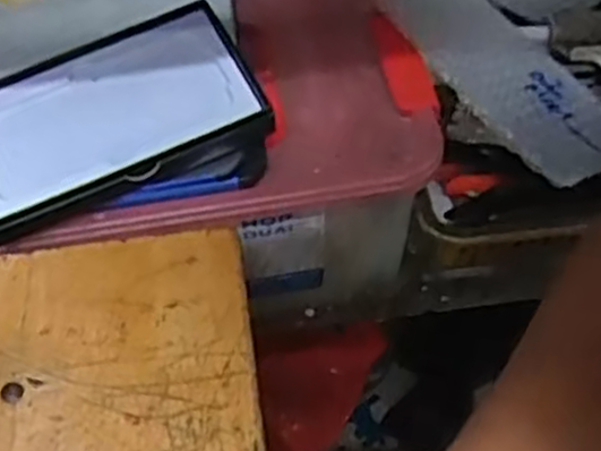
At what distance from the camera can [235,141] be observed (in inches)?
19.09

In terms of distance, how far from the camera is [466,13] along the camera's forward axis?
24.08 inches

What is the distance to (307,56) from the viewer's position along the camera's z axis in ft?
1.937

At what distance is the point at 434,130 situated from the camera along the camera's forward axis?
20.53 inches

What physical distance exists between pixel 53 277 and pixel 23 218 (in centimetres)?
4.8

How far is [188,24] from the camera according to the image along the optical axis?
51.4cm

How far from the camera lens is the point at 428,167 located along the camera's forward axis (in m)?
0.506

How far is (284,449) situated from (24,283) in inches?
18.98

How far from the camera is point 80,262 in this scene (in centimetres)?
43.5

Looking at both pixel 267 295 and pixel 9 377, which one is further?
pixel 267 295

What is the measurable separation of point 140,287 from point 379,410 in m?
0.623

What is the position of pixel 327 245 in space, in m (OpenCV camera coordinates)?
(0.017, 0.013, 0.555)

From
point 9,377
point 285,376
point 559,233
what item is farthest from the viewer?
point 285,376

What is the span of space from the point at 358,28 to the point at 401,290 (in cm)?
18.5

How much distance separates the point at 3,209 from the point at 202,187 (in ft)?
0.365

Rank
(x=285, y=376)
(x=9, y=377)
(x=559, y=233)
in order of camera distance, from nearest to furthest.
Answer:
(x=9, y=377), (x=559, y=233), (x=285, y=376)

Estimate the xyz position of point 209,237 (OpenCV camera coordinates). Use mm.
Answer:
(-48, 6, 445)

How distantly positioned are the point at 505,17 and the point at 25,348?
41.2 cm

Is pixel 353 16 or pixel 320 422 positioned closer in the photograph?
pixel 353 16

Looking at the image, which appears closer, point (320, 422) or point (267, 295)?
point (267, 295)

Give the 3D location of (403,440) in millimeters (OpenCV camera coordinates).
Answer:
(116, 243, 955)

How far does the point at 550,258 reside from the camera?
0.621 m

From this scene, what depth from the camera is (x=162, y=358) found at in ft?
1.325
